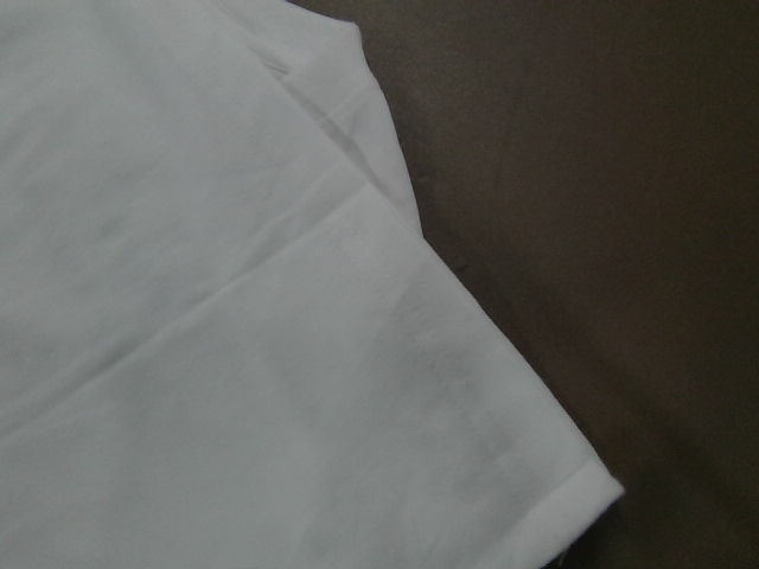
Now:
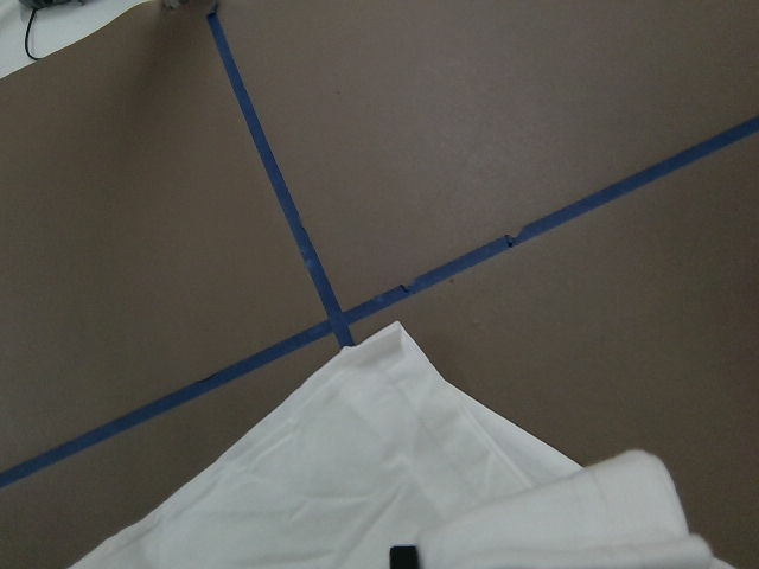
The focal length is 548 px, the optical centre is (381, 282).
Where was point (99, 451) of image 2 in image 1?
out of view
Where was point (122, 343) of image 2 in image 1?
out of view
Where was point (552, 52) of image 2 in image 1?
out of view
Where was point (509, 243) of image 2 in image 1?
out of view
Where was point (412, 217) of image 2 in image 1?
out of view
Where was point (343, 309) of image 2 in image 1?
out of view
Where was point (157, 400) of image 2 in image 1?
out of view
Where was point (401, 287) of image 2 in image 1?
out of view
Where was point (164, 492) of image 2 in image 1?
out of view
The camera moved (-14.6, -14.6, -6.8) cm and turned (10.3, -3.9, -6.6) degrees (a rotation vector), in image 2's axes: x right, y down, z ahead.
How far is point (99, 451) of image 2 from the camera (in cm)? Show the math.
Same point in image 1: out of view, so can't triangulate
Depth by eye ~ 35.4 cm
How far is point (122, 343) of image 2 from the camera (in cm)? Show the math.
Same point in image 1: out of view, so can't triangulate
Depth by eye ~ 38.4 cm
